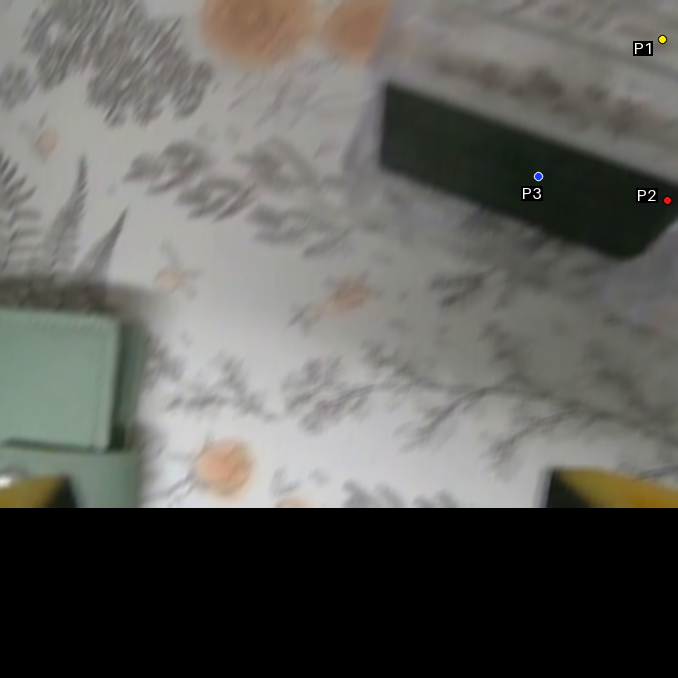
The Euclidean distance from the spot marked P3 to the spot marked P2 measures 35 mm.
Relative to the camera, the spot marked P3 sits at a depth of 212 mm.
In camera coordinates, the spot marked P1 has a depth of 251 mm.
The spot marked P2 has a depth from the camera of 198 mm.
